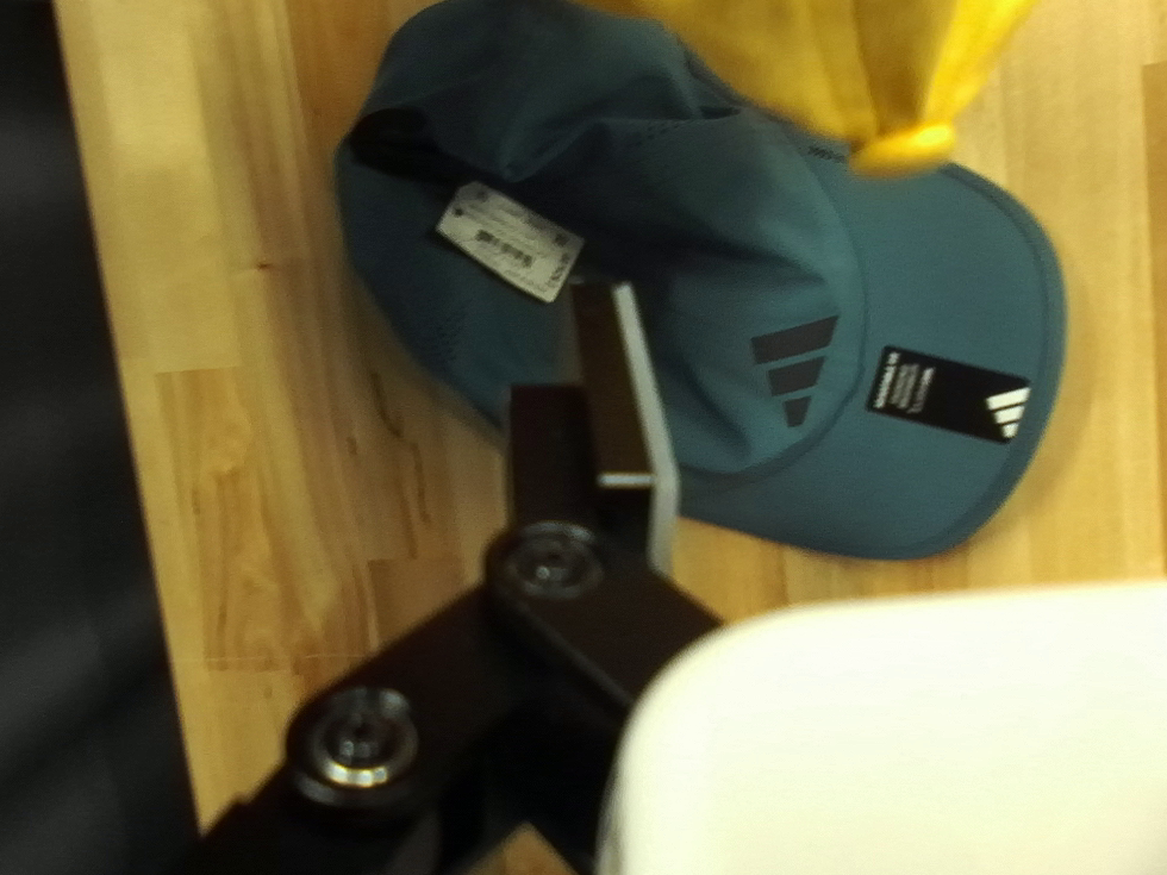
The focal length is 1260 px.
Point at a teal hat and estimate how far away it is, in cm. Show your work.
Position in the image: (847, 293)
Endpoints: (359, 121), (1036, 441)
Size in the image = √((1036 - 359)² + (441 - 121)²) = 749 px
Actual size ≈ 26.7 cm
Distance = focal length × actual size / size in the image = 1260 × 26.7 / 749 = 44.9 cm
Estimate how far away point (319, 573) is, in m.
0.57
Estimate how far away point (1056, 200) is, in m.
0.45
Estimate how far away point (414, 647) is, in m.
0.10
